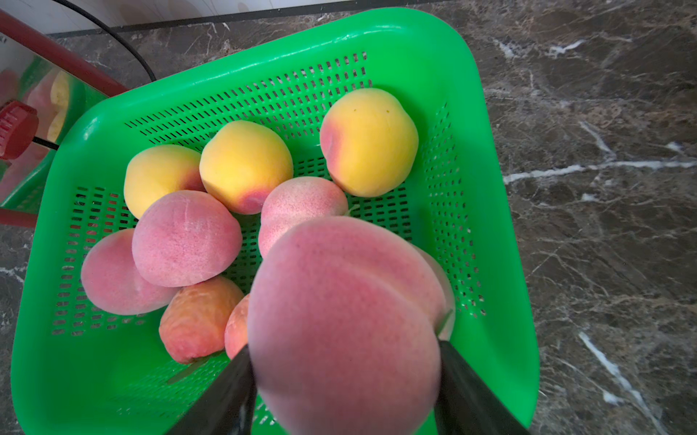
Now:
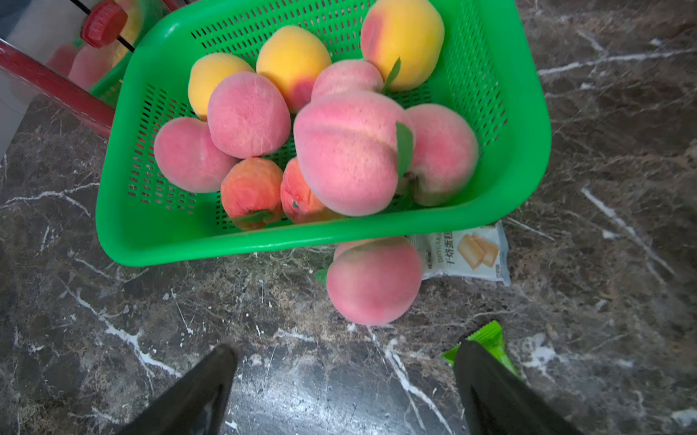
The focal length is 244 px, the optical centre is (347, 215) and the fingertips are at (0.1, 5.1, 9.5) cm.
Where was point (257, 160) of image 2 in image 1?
[199, 292]
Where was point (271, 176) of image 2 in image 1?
[215, 315]
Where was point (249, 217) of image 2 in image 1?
[192, 364]
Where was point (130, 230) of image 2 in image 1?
[52, 391]
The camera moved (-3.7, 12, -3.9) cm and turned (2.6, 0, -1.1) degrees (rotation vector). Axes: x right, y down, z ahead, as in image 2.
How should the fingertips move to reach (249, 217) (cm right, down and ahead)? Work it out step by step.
In image 1: (192, 364)
Lens distortion: small
Without the rotation = (192, 364) rotated by (-2.6, 0, 1.1) degrees = (184, 377)
Parallax in y = 377 - 217 = 160 px
Pixels from centre = 377 - 215 = 162 px
Depth = (focal length · move down - pixels from centre · move ahead) / parallax = (244 · 12 - 162 · (-3.9)) / 160 = (2928 - (-631.8)) / 160 = 3559.8 / 160 = 22.2 cm
Right of the camera = (x - centre x) · depth / focal length = (249 - 347) · 22.2 / 244 = -8.9 cm
Down from the camera = (y - centre y) · depth / focal length = (217 - 215) · 22.2 / 244 = 0.2 cm
Offset = (right, down, depth) - fingertips = (-8.9, 0.2, 22.2) - (0.1, 5.1, 9.5) = (-9.0, -4.9, 12.7) cm
Between the fingers? no
